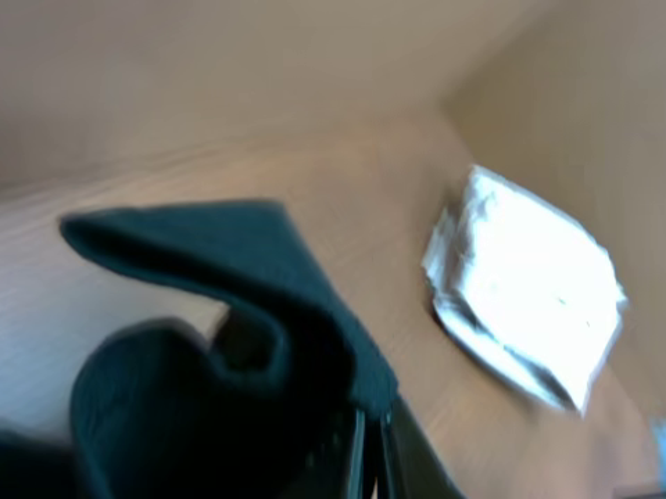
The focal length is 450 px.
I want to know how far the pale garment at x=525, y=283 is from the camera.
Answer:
I'd say 579 millimetres.
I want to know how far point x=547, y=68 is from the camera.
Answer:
I'd say 724 millimetres.
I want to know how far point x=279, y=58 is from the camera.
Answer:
I'd say 371 millimetres.
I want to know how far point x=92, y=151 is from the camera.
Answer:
I'd say 332 millimetres.
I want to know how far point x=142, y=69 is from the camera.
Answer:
I'd say 285 millimetres.
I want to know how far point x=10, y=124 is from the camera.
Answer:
I'd say 264 millimetres.
